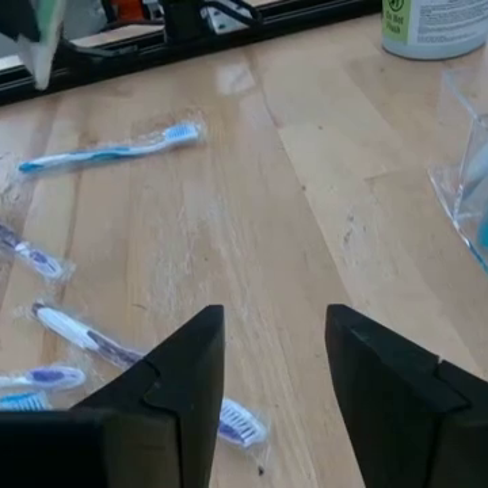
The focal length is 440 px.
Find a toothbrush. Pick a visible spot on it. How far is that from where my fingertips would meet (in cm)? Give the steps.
Where the fingertips would meet: pixel (274, 321), depth ≈ 10.9 cm
Toothbrush: pixel (180, 134), depth ≈ 41.3 cm
Ahead = object depth - fingertip depth = 41.3 - 10.9 = 30.4 cm
Right of the fingertips ≈ -5.8 cm
Down from the fingertips ≈ -12.3 cm
Distance = √(ahead² + right² + down²) = √(30.4² + (-5.8)² + (-12.3)²) = 33.3 cm
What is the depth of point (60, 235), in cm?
35.8
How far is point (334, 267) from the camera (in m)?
0.28
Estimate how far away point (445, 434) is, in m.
0.06
